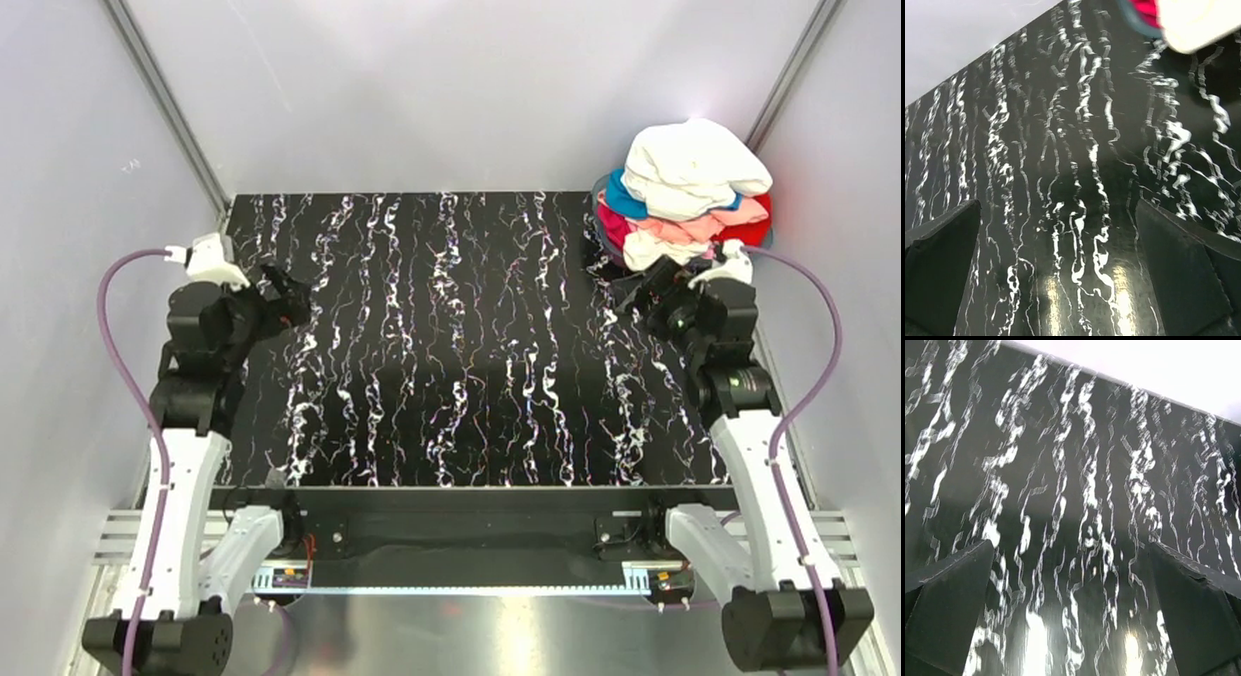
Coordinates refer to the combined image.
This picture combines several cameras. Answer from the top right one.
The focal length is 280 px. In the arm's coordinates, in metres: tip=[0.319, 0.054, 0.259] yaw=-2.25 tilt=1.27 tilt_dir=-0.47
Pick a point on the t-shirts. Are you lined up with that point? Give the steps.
T-shirts: at (1184, 21)
Spot straight below the gripper: (1170, 239)
Error right in the picture ~ 0.070 m
Error up in the picture ~ 0.213 m
Picture right, in the arm's axes = (cos(yaw), sin(yaw)) = (cos(-2.25), sin(-2.25)) = (-0.628, -0.778)
Picture up, in the arm's axes = (-sin(yaw), cos(yaw)) = (0.778, -0.628)
Move = error right * picture right + error up * picture up = 0.070 * (-0.628, -0.778) + 0.213 * (0.778, -0.628) = (0.122, -0.188) m
Target = tip + move = (0.319, 0.054) + (0.122, -0.188) = (0.441, -0.134) m
Length of the move = sqrt(0.122**2 + (-0.188)**2) = 0.224 m
Lined up (within 0.02 m)? 0.224 >= 0.02, so no
